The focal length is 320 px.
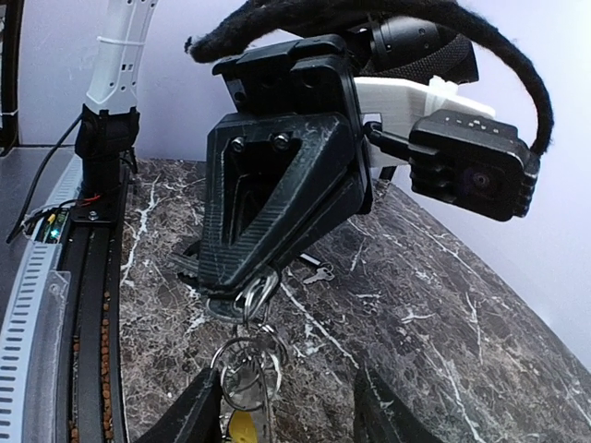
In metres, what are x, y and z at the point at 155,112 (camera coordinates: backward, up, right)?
(-0.612, 0.235, -0.281)

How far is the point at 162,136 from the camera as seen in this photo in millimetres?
648

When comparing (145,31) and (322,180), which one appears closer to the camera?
(322,180)

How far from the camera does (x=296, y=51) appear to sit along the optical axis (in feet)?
0.383

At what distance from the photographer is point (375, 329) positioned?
1.205ft

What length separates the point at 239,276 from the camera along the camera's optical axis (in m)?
0.101

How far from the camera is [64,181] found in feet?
1.463

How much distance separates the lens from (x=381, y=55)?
0.165 m

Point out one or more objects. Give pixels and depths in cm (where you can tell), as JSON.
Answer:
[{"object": "hanging rings", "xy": [245, 369]}, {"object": "loose silver key", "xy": [319, 274], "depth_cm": 43.3}, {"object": "yellow cover", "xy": [242, 430]}]

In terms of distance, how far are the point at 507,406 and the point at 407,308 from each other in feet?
0.666

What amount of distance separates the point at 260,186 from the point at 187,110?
58.0 cm

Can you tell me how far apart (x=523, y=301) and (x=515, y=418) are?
33.2 centimetres

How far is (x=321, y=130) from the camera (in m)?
0.116

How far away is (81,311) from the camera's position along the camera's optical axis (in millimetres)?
268

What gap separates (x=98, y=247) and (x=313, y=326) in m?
0.283

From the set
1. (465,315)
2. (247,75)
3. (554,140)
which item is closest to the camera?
(247,75)

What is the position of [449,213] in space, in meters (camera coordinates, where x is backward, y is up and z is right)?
(-0.736, 0.021, 0.415)

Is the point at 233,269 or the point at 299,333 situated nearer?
the point at 233,269
